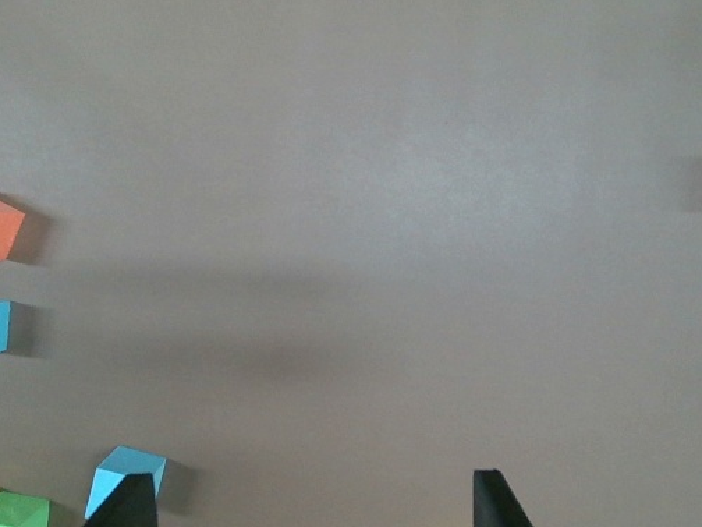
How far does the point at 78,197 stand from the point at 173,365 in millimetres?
218

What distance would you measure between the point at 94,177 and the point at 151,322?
0.572 ft

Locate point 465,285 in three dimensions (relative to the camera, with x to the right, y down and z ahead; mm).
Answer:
(129, 25, 606)

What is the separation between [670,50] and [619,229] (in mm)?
197

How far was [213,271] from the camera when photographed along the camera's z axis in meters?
0.610

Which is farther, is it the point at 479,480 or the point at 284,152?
the point at 284,152

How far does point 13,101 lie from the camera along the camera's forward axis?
60.0cm

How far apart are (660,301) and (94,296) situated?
64.5cm

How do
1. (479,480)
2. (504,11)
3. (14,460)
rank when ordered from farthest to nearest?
(14,460) > (504,11) > (479,480)

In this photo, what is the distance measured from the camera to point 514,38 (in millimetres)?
587

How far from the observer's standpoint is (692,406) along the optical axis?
24.10 inches

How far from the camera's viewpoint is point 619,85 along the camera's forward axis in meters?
0.588

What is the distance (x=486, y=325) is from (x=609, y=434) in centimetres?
19.5

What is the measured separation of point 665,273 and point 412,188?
0.299 m

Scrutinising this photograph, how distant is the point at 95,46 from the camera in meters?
0.595

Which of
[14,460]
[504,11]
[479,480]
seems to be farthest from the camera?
[14,460]

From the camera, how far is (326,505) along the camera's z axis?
629 millimetres

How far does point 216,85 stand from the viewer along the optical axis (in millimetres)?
596

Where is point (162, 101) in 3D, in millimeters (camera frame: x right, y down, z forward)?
(-208, -178, 598)

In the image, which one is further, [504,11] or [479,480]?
[504,11]

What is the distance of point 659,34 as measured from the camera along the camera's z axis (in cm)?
58.3

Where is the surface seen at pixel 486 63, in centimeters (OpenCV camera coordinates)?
(14.7, -21.6, 58.9)
